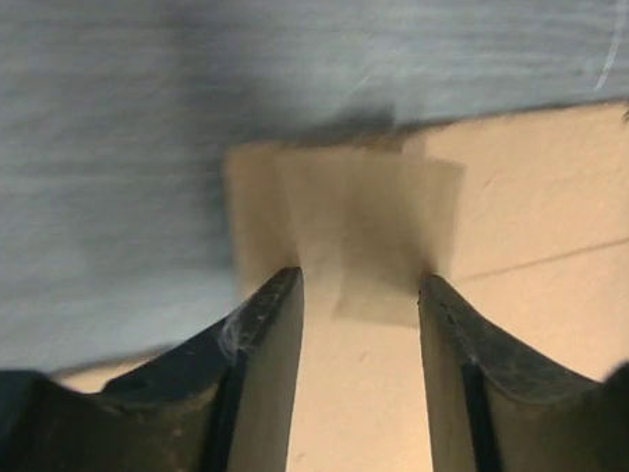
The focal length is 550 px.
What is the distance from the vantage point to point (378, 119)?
5.46 inches

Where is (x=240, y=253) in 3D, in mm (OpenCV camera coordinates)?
(-19, 5, 149)

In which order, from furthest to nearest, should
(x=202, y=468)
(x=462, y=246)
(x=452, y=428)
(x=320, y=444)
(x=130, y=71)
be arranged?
1. (x=320, y=444)
2. (x=462, y=246)
3. (x=130, y=71)
4. (x=452, y=428)
5. (x=202, y=468)

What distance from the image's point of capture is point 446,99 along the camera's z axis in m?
0.14

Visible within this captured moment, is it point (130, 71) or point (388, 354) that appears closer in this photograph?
point (130, 71)

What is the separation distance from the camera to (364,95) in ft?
0.44

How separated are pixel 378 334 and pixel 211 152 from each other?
3.48 inches

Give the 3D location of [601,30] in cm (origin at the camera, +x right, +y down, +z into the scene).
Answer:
(8.0, -5.8, 14.3)

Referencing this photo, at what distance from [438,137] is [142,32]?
0.08m

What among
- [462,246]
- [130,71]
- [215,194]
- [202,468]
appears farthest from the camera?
[462,246]

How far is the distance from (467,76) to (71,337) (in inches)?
4.87

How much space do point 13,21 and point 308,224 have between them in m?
0.08

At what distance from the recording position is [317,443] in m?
0.21

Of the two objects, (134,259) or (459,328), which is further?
(134,259)

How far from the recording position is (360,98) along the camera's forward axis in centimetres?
13.4

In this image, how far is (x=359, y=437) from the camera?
21.5 centimetres

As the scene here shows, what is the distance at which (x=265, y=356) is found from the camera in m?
0.10

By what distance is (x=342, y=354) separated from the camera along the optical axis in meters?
0.18

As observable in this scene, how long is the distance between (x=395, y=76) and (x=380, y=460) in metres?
0.16

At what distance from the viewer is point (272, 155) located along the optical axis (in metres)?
0.14

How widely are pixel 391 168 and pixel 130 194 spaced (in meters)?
0.07

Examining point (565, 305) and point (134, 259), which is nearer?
point (134, 259)

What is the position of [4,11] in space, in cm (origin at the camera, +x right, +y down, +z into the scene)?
(-5.7, -4.1, 10.3)
